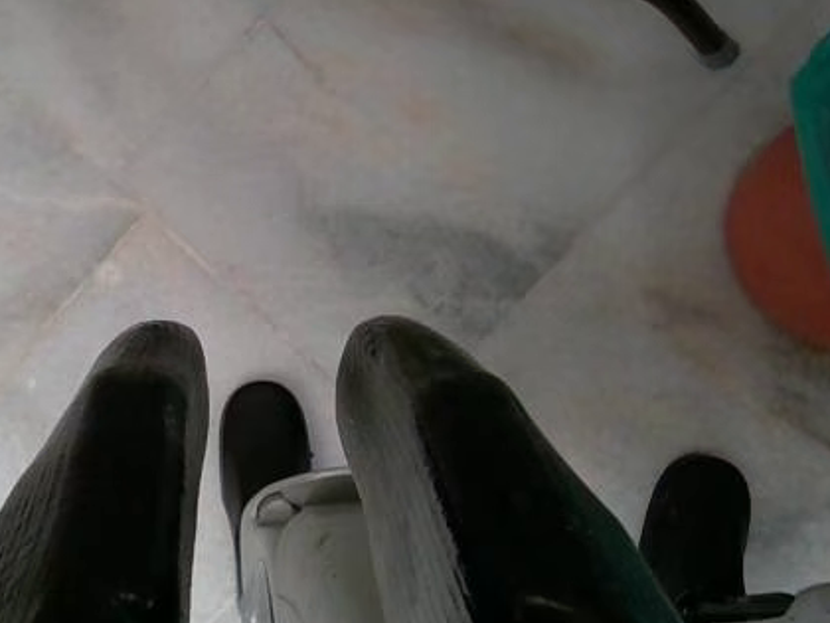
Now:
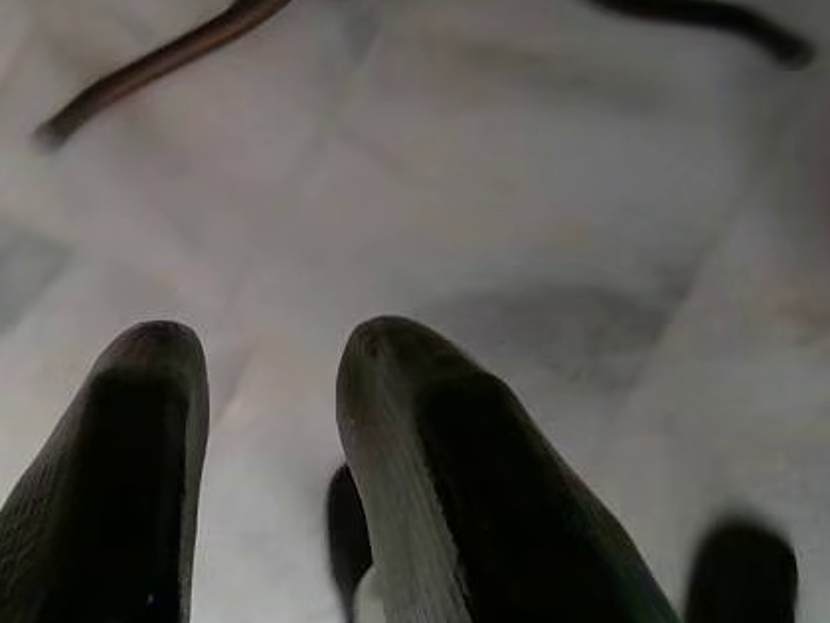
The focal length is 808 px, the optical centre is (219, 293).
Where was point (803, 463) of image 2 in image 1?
[621, 436]
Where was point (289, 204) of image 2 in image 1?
[207, 85]
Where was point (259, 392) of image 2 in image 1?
[133, 257]
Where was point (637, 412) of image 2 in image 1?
[483, 356]
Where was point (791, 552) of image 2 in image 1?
hidden
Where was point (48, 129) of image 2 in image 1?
out of view
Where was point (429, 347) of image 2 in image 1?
on the gripper
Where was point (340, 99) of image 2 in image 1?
out of view
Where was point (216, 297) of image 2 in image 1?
[114, 158]
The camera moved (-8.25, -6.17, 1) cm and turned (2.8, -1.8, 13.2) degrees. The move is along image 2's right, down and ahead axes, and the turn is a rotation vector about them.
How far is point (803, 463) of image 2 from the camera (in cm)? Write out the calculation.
Match in image 1: (621, 436)
Lens distortion: small
With the camera's turn undone = (621, 436) rotated by (-2.8, 1.8, -13.2) degrees = (683, 378)
Parallax in x = 683 - 803 = -120 px
Pixels from centre = 683 - 219 = 464 px
Depth = (focal length × move right - pixels from centre × move ahead) / parallax = (808 × (-8.25) - 464 × 1) / (-120) = (-6666 - 464) / (-120) = -7130 / (-120) = 59.4 cm
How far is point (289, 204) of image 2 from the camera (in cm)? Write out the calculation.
Match in image 1: (207, 85)
Lens distortion: small
With the camera's turn undone = (207, 85) rotated by (-2.8, 1.8, -13.2) degrees = (190, 132)
Parallax in x = 190 - 289 = -99 px
Pixels from centre = 190 - 219 = -29 px
Depth = (focal length × move right - pixels from centre × move ahead) / parallax = (808 × (-8.25) - (-29) × 1) / (-99) = (-6666 - (-29)) / (-99) = -6637 / (-99) = 67.0 cm
